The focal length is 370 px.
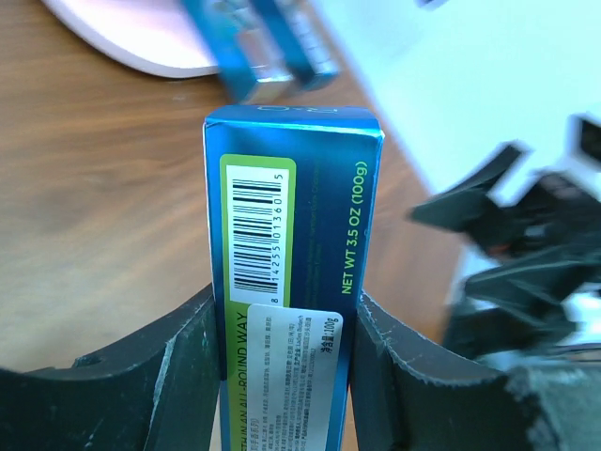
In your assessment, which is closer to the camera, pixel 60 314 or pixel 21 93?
pixel 60 314

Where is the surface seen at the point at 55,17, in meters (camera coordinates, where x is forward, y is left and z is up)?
(0.311, 0.215, 0.181)

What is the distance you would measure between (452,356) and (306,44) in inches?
18.00

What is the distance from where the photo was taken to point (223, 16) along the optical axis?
1.186 feet

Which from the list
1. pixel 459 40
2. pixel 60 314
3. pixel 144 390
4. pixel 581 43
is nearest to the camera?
pixel 144 390

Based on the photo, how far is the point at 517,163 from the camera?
1.097ft

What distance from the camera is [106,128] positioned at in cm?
30.1

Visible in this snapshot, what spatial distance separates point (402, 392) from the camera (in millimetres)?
62

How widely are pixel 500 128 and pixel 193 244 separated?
621 mm

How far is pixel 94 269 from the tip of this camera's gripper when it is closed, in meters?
0.173

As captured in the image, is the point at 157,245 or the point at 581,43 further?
the point at 581,43

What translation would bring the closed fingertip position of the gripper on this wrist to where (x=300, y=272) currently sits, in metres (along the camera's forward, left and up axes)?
(-0.037, -0.006, 0.011)

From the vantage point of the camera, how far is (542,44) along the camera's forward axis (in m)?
0.600

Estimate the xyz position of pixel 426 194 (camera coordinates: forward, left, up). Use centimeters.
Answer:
(70.0, -23.0, 6.6)

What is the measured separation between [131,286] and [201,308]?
185mm

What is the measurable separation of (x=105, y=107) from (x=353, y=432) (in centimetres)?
37.1

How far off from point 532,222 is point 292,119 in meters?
0.306

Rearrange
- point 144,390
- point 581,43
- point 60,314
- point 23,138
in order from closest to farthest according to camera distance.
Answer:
point 144,390 → point 60,314 → point 23,138 → point 581,43

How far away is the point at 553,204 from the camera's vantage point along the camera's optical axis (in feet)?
1.017

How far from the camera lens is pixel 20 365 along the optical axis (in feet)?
0.674

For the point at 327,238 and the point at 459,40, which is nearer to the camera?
the point at 327,238

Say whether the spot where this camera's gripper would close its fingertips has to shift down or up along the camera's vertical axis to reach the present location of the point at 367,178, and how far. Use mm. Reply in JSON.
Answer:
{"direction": "up", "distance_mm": 38}

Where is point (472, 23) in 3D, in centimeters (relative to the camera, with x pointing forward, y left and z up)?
(63.5, -29.2, 35.8)

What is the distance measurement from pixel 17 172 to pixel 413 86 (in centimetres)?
67.6

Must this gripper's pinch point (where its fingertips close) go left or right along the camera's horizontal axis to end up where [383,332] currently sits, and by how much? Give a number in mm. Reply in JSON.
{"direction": "right", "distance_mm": 27}

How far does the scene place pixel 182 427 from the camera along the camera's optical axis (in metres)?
0.084

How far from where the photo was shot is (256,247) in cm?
11.0
